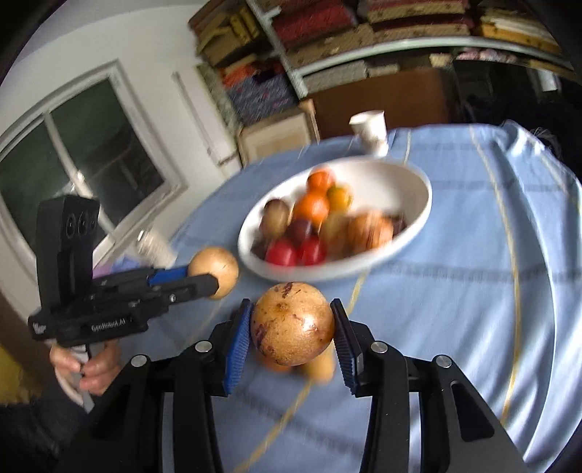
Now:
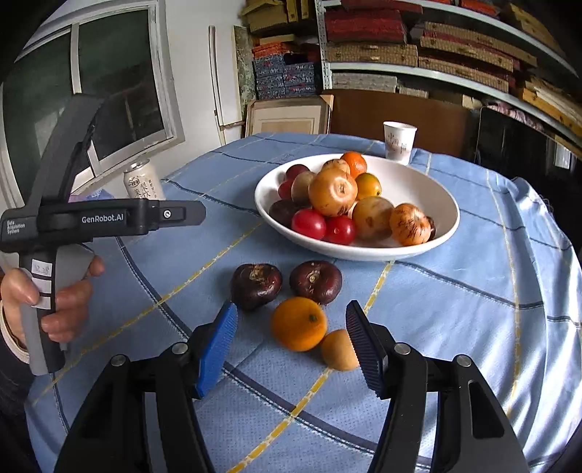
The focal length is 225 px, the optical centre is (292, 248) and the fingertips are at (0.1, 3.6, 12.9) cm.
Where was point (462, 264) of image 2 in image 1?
[447, 245]
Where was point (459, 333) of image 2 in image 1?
[442, 325]
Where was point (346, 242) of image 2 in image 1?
[317, 262]
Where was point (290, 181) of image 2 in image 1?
[267, 215]
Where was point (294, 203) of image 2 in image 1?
[272, 235]
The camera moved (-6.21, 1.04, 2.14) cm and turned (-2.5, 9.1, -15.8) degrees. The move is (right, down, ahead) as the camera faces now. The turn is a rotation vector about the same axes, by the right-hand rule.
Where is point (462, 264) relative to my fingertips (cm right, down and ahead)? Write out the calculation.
Same point in image 1: (447, 245)
Lens distortion: too large to triangulate
Depth ≈ 19.2 cm
Right of the camera ≈ 18.4 cm
Down from the camera ≈ 1.8 cm
Offset = (right, down, depth) - fingertips = (18.4, 1.8, 19.2) - (0.1, 3.6, 12.9) = (18.3, -1.8, 6.3) cm
Is that point where the fingertips would close? no
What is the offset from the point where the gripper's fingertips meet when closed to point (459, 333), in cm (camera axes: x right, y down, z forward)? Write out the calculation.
Same point in image 1: (442, 325)
Lens distortion: too large to triangulate
Depth ≈ 13.7 cm
Right of the camera ≈ 13.7 cm
Down from the camera ≈ 7.0 cm
Offset = (right, down, depth) - fingertips = (13.7, 7.0, 13.7) - (0.1, 3.6, 12.9) = (13.6, 3.4, 0.8) cm
Is that point where the fingertips would close? no
